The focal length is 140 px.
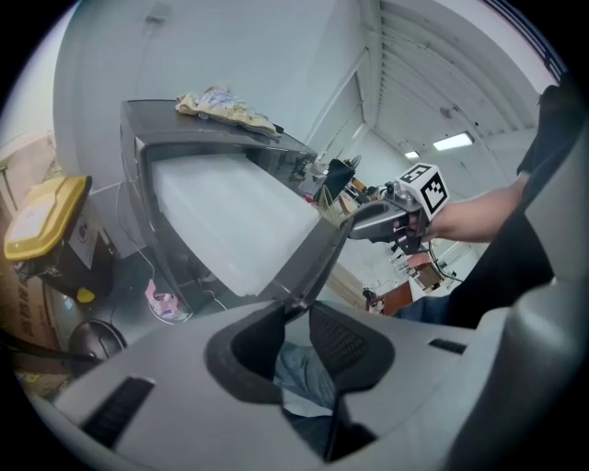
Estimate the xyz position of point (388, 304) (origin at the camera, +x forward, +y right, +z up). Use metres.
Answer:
(1.340, 1.104, -0.827)

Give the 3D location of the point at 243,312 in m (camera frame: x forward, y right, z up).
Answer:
(0.074, -0.031, -0.047)

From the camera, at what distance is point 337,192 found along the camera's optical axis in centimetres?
268.1

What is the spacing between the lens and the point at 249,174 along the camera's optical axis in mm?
195

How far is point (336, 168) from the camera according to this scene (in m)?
2.56

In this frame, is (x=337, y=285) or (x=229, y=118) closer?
(x=229, y=118)

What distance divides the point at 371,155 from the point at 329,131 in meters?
2.62

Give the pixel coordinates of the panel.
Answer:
(323, 250)

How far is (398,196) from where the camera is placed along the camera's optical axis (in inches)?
8.35

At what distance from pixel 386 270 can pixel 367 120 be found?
4.60 metres

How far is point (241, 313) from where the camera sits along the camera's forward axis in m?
0.07

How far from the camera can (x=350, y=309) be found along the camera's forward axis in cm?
8.1

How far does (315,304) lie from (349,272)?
7.350ft

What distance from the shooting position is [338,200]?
298.4 centimetres

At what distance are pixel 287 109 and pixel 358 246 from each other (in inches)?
106.02

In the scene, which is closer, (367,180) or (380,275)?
(380,275)

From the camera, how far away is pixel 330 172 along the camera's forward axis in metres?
2.60

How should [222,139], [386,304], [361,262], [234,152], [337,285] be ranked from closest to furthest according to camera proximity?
[222,139], [234,152], [386,304], [337,285], [361,262]
